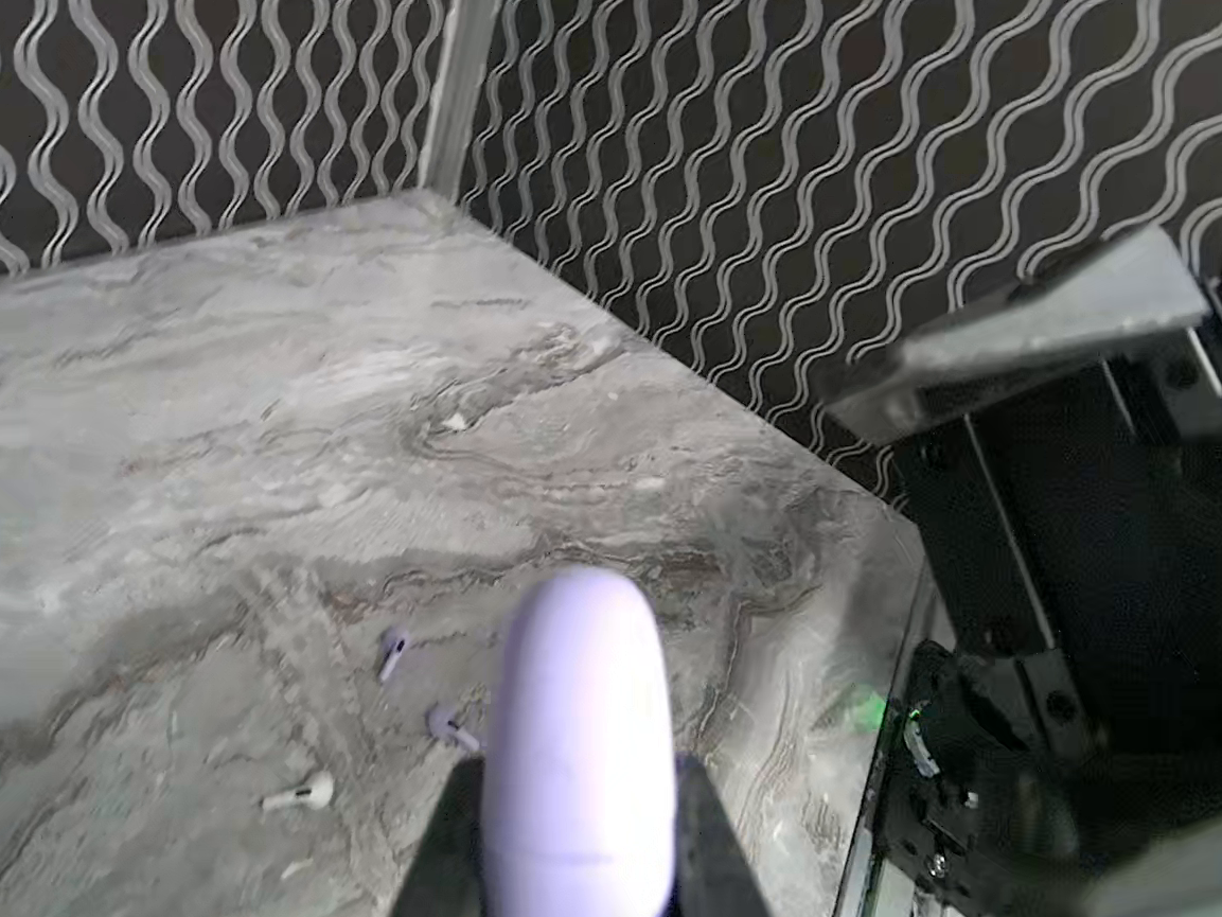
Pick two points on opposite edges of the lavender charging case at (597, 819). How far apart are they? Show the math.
True size ~ 2.0 cm
Edges: (479, 819), (676, 819)
Size in pixels = 676 - 479 = 197 px
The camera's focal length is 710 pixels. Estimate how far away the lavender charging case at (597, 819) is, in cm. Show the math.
Depth = focal length * true size / size in pixels = 710 * 2.0 / 197 = 7.2 cm
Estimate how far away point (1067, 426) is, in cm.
15.6
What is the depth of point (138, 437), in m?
0.488
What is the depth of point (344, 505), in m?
0.507
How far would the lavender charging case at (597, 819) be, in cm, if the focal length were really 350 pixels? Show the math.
Depth = focal length * true size / size in pixels = 350 * 2.0 / 197 = 3.6 cm
